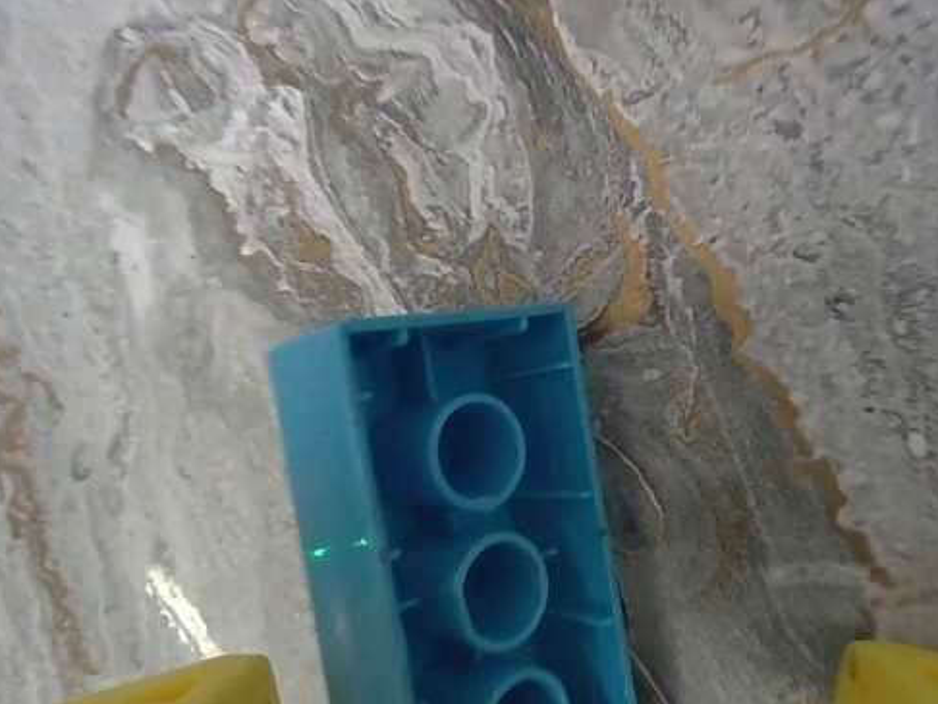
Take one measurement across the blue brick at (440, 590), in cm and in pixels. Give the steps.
Real size ≈ 3.5 cm
Edges: (316, 611), (613, 563)
Apparent size = √((613 − 316)² + (611 − 563)²) = 301 px
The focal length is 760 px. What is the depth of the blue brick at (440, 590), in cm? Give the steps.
Depth = focal length × real size / apparent size = 760 × 3.5 / 301 = 8.8 cm
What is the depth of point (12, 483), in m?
0.141
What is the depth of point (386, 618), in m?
0.074
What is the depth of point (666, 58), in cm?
9.6
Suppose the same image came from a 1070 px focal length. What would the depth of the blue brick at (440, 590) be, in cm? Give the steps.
Depth = focal length × real size / apparent size = 1070 × 3.5 / 301 = 12.4 cm
